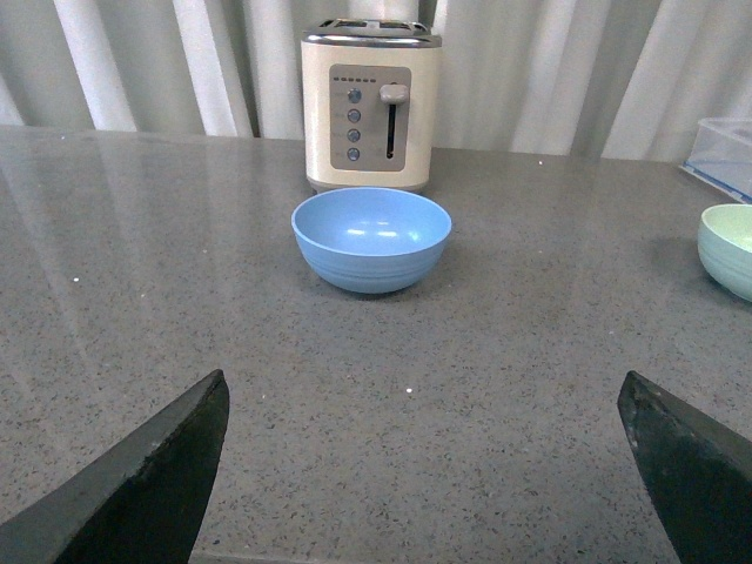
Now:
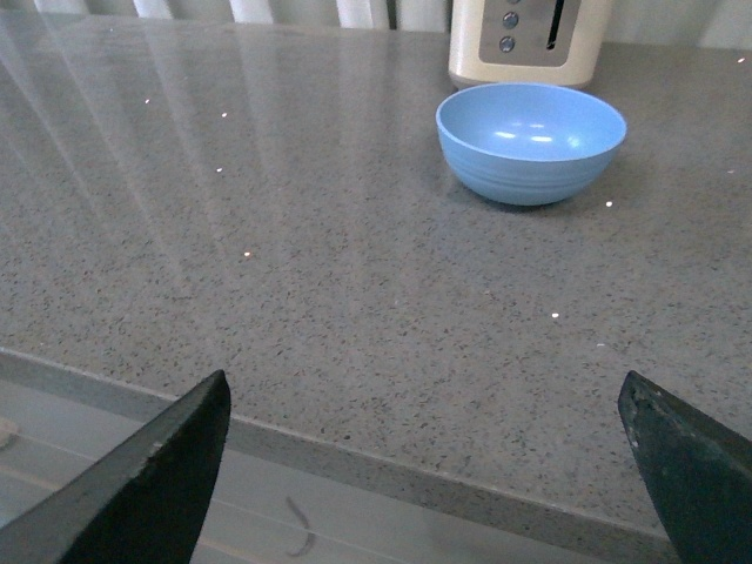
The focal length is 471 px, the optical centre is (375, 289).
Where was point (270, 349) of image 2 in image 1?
hidden
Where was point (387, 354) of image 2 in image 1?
[255, 449]
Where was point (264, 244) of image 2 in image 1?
[127, 353]
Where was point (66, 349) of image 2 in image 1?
out of view
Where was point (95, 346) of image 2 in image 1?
out of view
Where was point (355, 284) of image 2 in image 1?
hidden
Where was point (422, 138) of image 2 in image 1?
[284, 237]
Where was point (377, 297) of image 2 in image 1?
[244, 394]
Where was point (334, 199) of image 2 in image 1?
[200, 300]
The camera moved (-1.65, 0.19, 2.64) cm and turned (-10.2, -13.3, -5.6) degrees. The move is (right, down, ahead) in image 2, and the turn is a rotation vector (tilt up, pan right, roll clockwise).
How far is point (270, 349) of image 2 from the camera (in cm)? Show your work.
Match in image 1: hidden, so can't triangulate
Depth by eye ≈ 26.7 cm
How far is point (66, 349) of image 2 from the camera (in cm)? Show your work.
Match in image 1: out of view, so can't triangulate
Depth by eye ≈ 27.0 cm
